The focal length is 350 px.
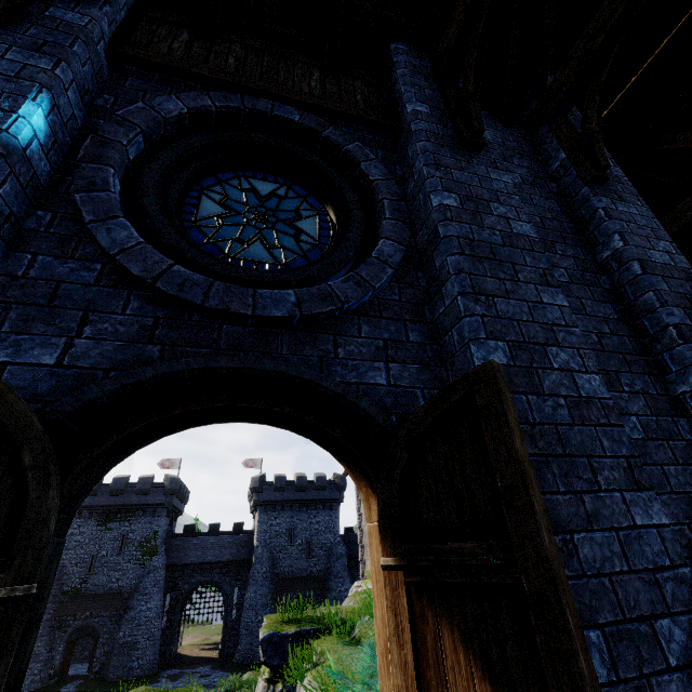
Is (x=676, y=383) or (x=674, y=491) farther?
(x=676, y=383)

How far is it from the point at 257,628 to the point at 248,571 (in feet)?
21.2

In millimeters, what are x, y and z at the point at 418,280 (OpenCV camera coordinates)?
(617, -553, 2924)

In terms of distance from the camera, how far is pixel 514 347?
7.48 ft

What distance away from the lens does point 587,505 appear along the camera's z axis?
1.84 metres

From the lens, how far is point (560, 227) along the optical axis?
150 inches

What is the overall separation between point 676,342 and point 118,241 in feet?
14.2

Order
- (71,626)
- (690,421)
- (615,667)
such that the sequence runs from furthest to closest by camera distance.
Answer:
(71,626) → (690,421) → (615,667)

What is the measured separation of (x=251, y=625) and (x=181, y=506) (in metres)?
17.6

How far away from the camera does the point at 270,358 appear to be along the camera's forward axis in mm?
2201

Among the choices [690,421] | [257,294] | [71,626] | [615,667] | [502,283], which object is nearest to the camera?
[615,667]

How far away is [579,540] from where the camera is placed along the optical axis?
173 cm

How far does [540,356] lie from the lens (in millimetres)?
2303

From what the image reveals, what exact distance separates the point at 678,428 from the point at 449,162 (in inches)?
116

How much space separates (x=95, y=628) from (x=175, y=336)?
47.0m

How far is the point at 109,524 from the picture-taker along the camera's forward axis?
36.4 metres

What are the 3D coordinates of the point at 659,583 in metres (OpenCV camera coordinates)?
(1.57, 1.19, 1.73)

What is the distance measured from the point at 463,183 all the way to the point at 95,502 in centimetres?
4692

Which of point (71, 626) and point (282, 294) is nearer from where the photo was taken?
point (282, 294)

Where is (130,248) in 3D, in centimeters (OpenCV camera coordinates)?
(-136, -62, 219)

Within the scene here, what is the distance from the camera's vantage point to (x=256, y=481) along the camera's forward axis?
136ft

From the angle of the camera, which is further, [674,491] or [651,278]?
[651,278]

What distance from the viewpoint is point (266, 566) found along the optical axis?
124 feet
